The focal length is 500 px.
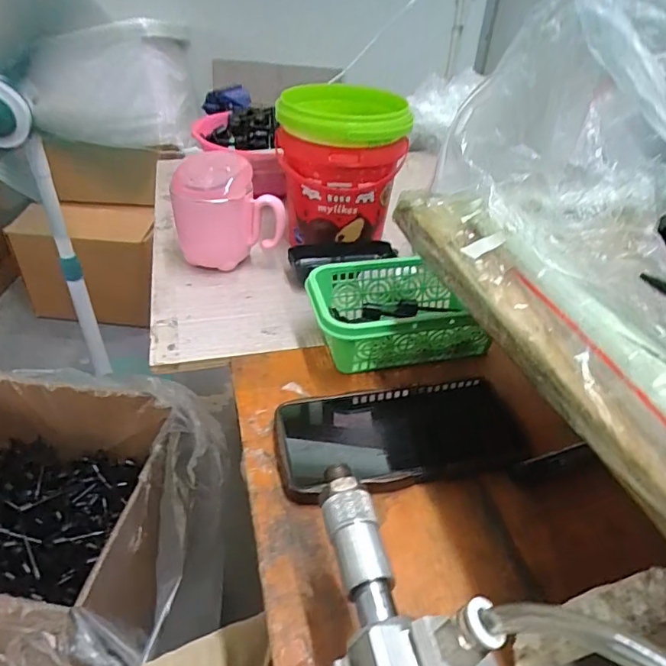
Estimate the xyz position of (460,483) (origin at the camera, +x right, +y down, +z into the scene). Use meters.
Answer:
(0.082, 0.096, 0.322)

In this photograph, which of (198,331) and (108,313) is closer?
(198,331)

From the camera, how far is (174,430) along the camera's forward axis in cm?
66.2

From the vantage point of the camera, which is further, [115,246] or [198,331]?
[115,246]

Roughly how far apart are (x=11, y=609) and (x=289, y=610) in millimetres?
401

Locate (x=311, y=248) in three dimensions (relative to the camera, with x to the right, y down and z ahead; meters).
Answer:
(-0.023, -0.088, 0.523)

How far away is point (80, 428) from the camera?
0.788m

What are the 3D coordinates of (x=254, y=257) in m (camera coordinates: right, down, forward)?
(-0.085, -0.082, 0.546)

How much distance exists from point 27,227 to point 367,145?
1.260 meters

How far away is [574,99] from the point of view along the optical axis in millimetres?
266

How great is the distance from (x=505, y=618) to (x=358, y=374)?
10.02 inches

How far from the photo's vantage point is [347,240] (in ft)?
1.734

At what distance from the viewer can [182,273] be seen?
51.5 centimetres

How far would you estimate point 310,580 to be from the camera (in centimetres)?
27.1

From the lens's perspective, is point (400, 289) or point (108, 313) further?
point (108, 313)

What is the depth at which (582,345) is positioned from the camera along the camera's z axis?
0.211 metres

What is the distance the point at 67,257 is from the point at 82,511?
570mm

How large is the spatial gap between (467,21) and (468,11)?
2.8 cm

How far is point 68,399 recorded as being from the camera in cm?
75.0

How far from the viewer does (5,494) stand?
73.4cm

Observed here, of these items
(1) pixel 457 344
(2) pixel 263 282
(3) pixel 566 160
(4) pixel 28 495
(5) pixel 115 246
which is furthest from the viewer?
(5) pixel 115 246

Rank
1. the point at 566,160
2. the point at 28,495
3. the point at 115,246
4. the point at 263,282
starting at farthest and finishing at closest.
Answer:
the point at 115,246
the point at 28,495
the point at 263,282
the point at 566,160

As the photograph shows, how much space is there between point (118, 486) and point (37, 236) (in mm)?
915
